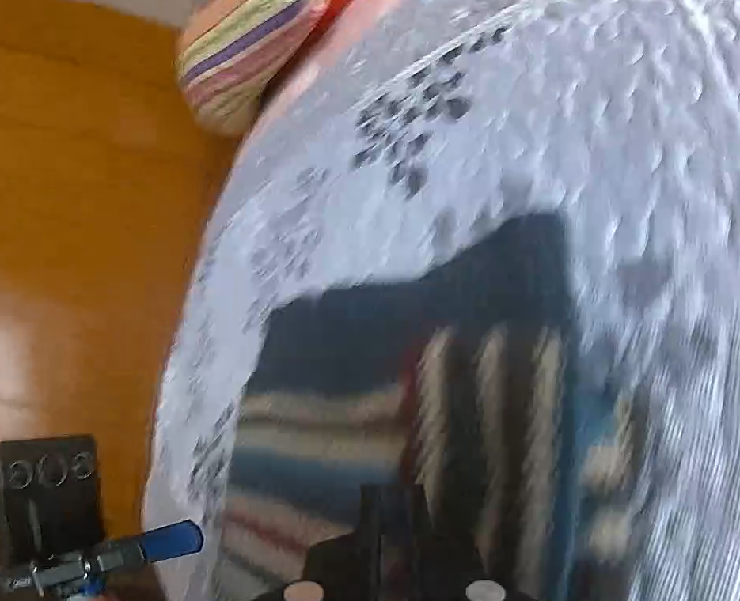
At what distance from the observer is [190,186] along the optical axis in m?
2.07

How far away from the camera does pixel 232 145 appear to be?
2195mm

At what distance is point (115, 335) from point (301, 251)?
5.488ft

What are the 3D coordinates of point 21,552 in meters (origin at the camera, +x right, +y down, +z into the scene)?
(-0.229, 0.149, 0.220)

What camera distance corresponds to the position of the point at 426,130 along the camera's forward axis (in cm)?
34.9

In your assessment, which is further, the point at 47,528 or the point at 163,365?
the point at 163,365

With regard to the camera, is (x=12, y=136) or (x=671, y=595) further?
(x=12, y=136)

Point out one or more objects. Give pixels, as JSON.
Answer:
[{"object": "sweater", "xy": [323, 434]}]

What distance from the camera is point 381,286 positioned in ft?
1.06

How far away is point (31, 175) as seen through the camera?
1.66 metres

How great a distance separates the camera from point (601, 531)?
138 millimetres

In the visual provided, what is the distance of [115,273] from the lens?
72.61 inches

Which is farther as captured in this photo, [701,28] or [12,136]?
[12,136]

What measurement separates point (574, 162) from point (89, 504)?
0.36 m

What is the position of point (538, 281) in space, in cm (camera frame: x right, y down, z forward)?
(7.5, -1.0, 20.8)

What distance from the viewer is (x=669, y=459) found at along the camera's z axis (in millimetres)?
128

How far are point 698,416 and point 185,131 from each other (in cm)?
233.3
